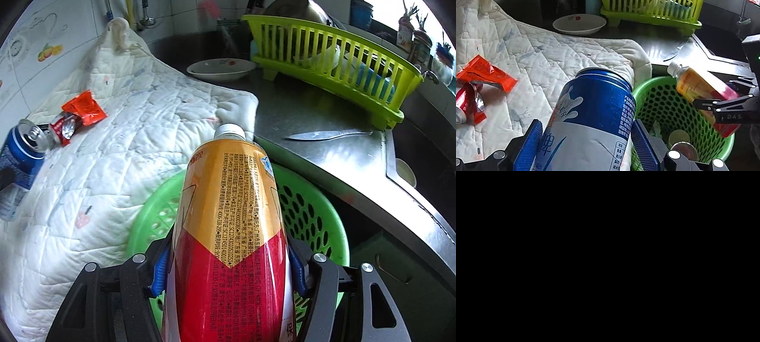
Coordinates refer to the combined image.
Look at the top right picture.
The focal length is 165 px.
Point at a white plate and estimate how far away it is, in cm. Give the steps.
Position in the image: (579, 24)
Endpoints: (552, 25), (605, 25)
Size in the image = 605 − 552 = 53 px
Physical size ≈ 18.1 cm
Distance from the camera = focal length × physical size ÷ size in the image = 165 × 18.1 ÷ 53 = 56.3 cm
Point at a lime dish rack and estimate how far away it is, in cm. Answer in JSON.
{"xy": [652, 1], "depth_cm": 48.3}
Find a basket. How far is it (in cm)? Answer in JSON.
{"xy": [660, 99], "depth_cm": 42.8}
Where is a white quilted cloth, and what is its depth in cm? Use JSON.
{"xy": [532, 57], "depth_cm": 40.6}
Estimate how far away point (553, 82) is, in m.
0.333
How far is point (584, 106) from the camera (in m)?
0.104
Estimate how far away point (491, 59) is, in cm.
40.4
